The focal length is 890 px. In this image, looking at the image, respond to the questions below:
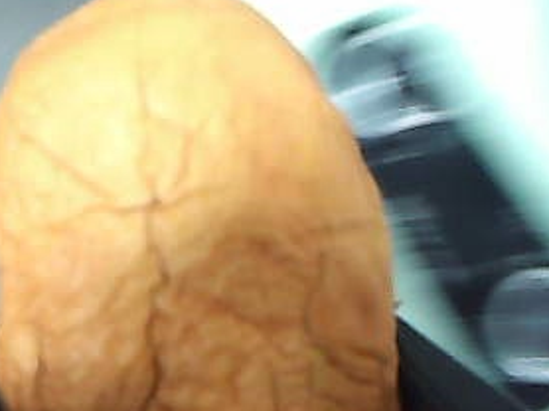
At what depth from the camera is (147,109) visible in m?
0.098

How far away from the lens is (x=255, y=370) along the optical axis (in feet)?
0.322

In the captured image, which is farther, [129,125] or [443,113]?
[443,113]

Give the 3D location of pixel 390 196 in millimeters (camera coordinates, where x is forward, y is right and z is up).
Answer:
(266, 34, 3)

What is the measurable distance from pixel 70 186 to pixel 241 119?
0.068 ft

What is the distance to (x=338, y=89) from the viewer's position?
0.266 metres

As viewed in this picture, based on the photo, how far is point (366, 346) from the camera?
0.338ft

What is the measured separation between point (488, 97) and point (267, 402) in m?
0.200

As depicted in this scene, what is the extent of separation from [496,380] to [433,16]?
109mm

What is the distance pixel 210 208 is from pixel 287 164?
1.1 cm

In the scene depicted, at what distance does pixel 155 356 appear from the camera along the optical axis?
97 millimetres

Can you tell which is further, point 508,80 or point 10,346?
point 508,80

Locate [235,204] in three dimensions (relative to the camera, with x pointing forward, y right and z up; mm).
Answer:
(98, -4, 0)

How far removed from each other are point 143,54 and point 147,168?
0.014 meters

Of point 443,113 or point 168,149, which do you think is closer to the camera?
point 168,149

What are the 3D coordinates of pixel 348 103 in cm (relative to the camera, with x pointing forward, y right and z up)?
(26.6, 2.2, 3.0)

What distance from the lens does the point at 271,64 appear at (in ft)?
0.353

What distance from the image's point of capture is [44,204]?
98 mm

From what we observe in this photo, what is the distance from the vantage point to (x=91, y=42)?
103mm

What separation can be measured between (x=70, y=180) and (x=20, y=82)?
16 millimetres

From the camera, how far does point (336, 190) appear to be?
10.5cm
